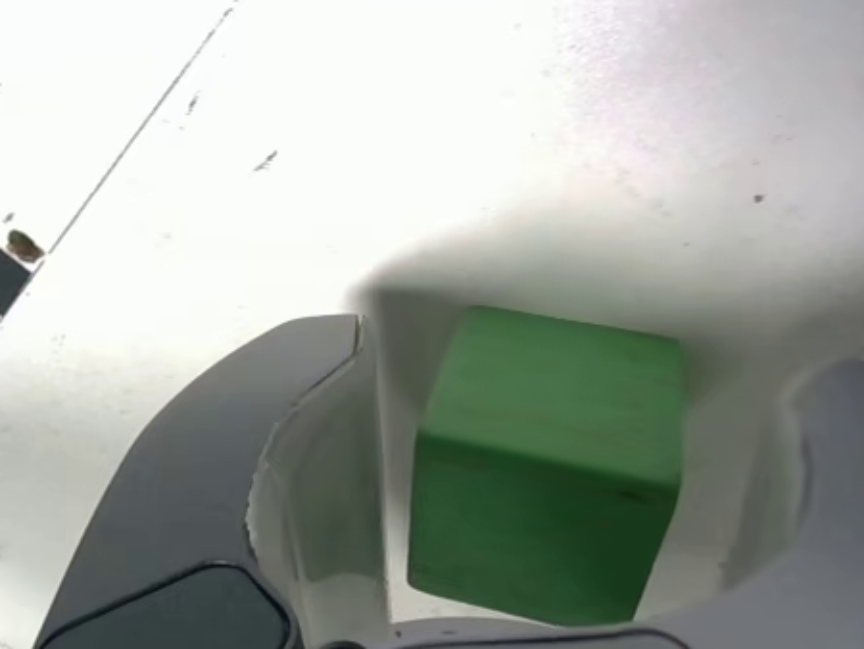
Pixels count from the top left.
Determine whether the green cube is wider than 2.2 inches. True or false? false
